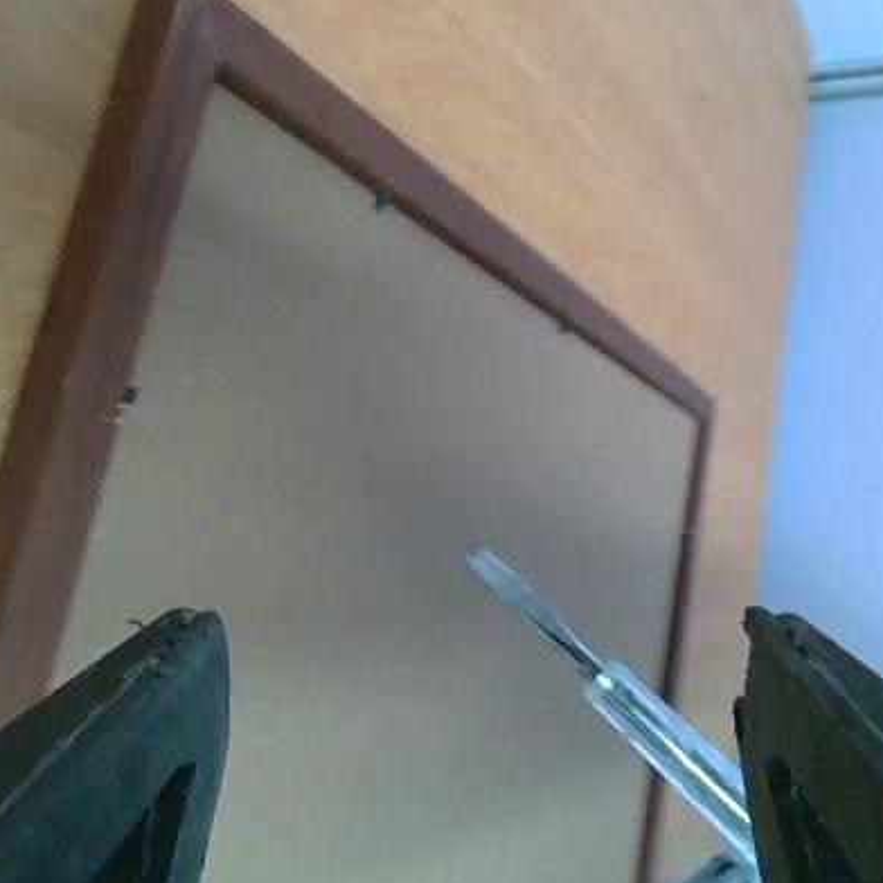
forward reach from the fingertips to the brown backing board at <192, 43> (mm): 140
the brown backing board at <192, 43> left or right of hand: left
